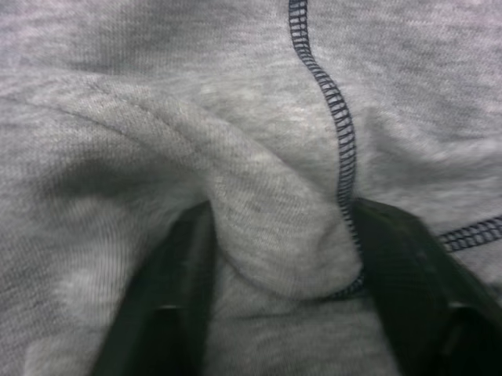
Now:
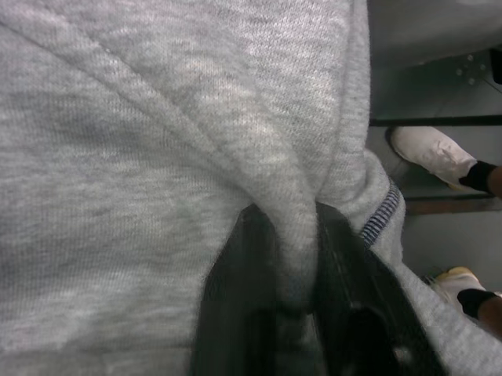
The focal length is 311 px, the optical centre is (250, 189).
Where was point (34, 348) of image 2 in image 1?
out of view
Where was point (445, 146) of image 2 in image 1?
out of view
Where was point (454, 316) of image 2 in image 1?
out of view
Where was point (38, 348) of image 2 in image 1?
out of view
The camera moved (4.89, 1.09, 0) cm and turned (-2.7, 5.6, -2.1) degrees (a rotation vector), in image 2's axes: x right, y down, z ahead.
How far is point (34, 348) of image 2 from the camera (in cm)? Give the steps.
Match in image 1: out of view, so can't triangulate
Depth by eye: about 7.9 cm
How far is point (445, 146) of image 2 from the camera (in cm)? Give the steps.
Match in image 1: out of view, so can't triangulate
Depth by eye: about 66.0 cm
